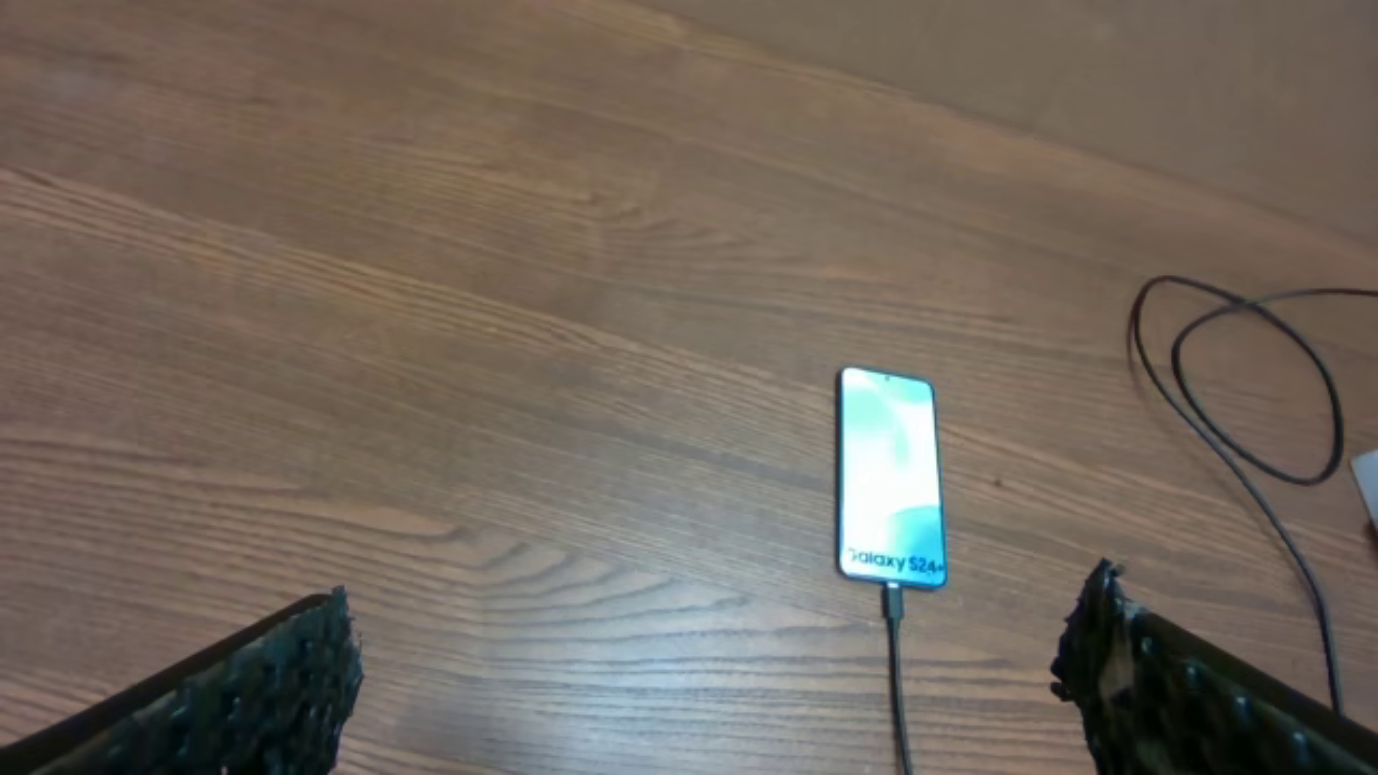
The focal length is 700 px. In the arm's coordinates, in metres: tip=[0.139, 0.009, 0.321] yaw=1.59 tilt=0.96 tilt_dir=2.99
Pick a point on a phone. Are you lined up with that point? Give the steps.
Phone: at (892, 537)
Spot straight below the gripper: (545, 723)
Offset right in the image ≈ 0.217 m
Offset up in the image ≈ 0.117 m
Image right, in the arm's axes = (cos(yaw), sin(yaw)) = (cos(1.59), sin(1.59)) = (-0.019, 1.000)
Image up, in the arm's axes = (-sin(yaw), cos(yaw)) = (-1.000, -0.019)
Move = offset right × image right + offset up × image up = 0.217 × (-0.019, 1.000) + 0.117 × (-1.000, -0.019) = (-0.121, 0.215) m
New position = tip + move = (0.139, 0.009) + (-0.121, 0.215) = (0.018, 0.224) m
Length of the move = √((-0.121)² + 0.215²) = 0.247 m
Lined up (within 0.02 m)? 0.247 ≥ 0.02, so no
